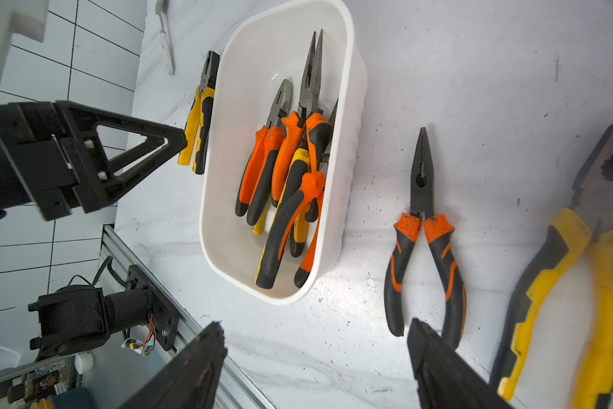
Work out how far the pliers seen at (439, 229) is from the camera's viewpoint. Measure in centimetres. 17.2 cm
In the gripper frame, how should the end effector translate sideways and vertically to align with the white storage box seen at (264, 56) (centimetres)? left: 6.2 cm, up: 11.2 cm
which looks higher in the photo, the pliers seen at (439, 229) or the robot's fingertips the pliers seen at (439, 229)
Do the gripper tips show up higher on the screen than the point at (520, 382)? yes
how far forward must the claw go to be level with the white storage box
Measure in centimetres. 23.7 cm
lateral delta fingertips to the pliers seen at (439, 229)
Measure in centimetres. right: 9.1 cm
